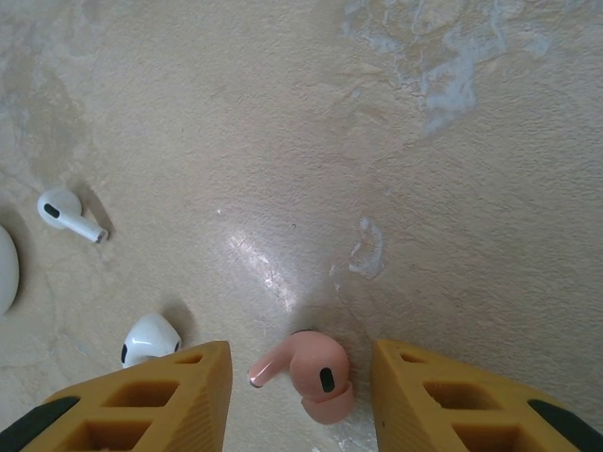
Input: Need to know if the pink earbud located at (316,373) is further from the camera than point (214,304). (yes/no)
Output: No
Input: How far does point (90,70) lie from the point of view of this shot in centimeters?
Output: Around 14.5 centimetres
Input: How far back from the lens is point (366,282) in centimeters?
Output: Around 9.6 centimetres
Input: Give me the depth of point (111,347). Report lengths in centimeters.
Output: Around 14.4 centimetres
Input: Quick one: depth of point (405,152) in centimeters?
Output: Around 9.0 centimetres
Input: point (468,78) further from lens than point (278,64)
(yes/no)
Output: No
Input: Find the distance between the pink earbud located at (316,373) and point (111,347). Report lengths in centimeters.
Output: Around 9.4 centimetres
